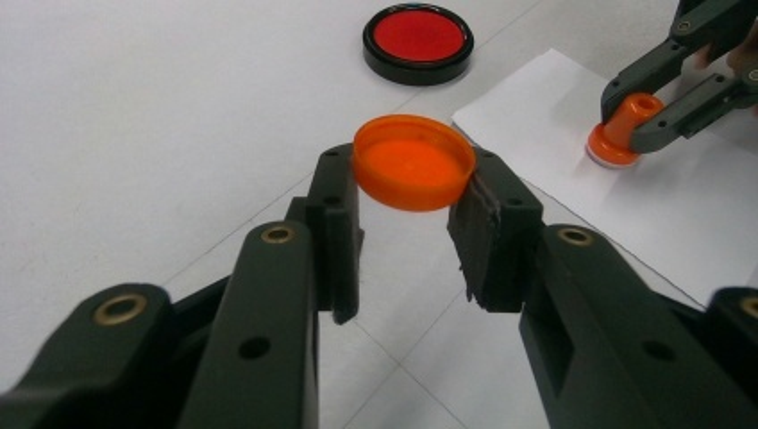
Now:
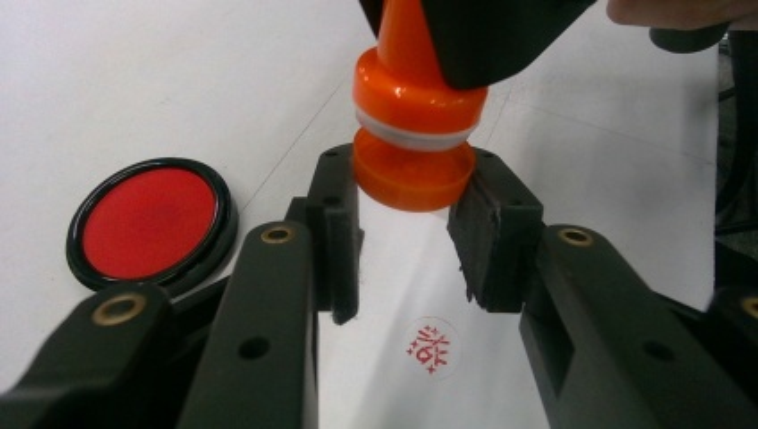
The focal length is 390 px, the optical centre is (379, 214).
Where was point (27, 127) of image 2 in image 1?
out of view
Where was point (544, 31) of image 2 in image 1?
moved
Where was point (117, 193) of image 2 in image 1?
[394, 17]
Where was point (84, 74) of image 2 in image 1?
out of view
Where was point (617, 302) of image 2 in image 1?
on the gripper
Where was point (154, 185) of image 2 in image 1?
[419, 18]
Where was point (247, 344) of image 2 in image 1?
on the gripper
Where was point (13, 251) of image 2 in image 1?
[316, 40]
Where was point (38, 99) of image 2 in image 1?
out of view
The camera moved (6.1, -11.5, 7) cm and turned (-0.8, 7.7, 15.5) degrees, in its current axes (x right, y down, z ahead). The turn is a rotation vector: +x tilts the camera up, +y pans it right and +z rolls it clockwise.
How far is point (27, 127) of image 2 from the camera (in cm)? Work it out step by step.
In image 1: out of view, so can't triangulate
Estimated depth ≈ 21.5 cm
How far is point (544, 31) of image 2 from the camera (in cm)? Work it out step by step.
In image 1: it moved, so can't triangulate
Estimated depth ≈ 6.2 cm
